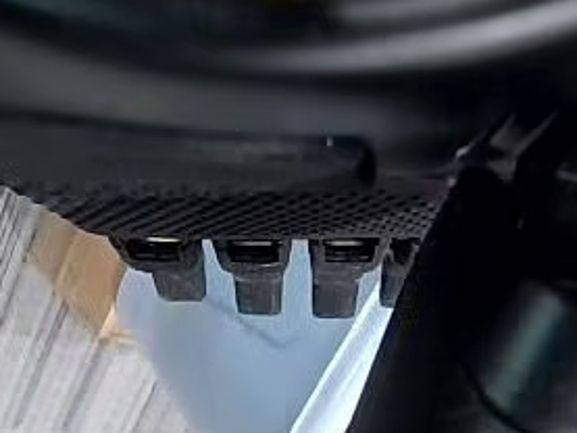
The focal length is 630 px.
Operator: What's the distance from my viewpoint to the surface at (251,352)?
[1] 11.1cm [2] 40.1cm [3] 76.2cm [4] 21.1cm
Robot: 2
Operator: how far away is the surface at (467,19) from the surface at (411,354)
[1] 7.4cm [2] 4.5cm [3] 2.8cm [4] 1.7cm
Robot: 3
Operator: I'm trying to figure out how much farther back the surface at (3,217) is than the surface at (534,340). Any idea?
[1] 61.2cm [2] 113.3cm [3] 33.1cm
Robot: 1
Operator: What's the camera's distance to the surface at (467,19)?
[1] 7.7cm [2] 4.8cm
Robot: 2
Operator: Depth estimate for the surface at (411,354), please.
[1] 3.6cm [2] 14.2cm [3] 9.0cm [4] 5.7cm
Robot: 4
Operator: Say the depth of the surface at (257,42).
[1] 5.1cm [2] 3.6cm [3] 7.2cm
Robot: 1
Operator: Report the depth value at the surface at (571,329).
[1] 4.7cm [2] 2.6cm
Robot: 1
